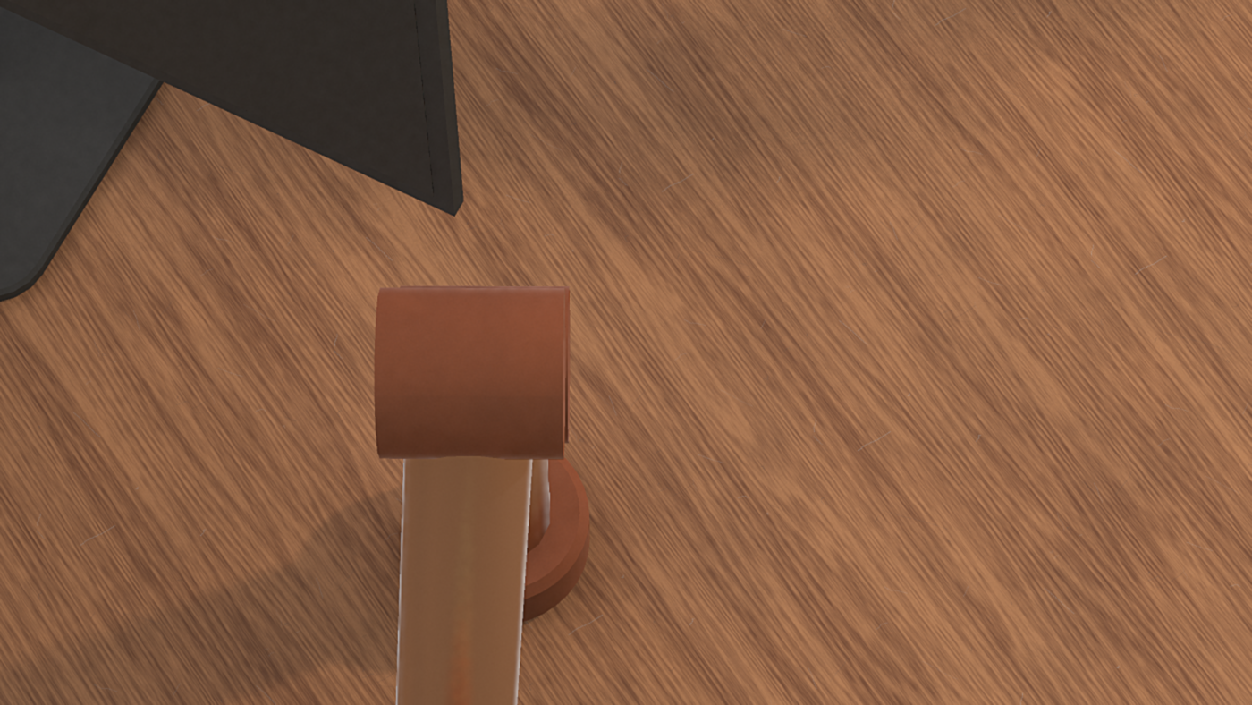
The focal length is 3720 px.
Camera-to-spot at <862, 649> range? Tell me briefly.
1.57 m or so.
Depth estimate for the spot at <367, 63>, please. Tell me briefly.
Looks like 1.42 m.
Next: depth of the spot at <659, 527> minus depth of the spot at <427, 573>. Answer in a sentence.
My estimate is 0.26 m.
What is the distance between the camera and the spot at <540, 513>? Tell me briefly.
About 1.53 m from the camera.
Estimate the distance that separates the spot at <862, 649> and the spot at <522, 568>. Answer in a sentence.
I'd say 0.26 m.
